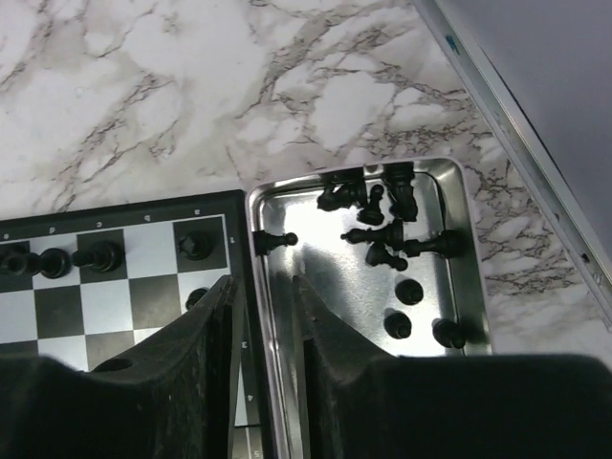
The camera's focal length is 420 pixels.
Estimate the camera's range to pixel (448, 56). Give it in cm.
27.1cm.

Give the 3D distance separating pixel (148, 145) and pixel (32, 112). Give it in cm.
8.9cm.

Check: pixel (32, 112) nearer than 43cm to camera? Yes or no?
Yes.

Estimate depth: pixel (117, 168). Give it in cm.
27.1cm.

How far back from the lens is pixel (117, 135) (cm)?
27.3cm.

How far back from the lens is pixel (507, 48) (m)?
0.266m.

